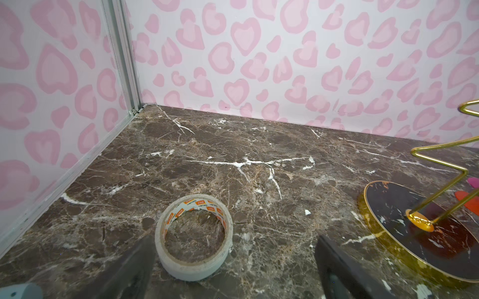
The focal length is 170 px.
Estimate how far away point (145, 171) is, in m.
0.29
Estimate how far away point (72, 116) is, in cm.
32.0
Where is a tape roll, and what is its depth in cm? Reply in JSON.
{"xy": [185, 271], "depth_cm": 17.2}
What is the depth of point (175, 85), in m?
0.48
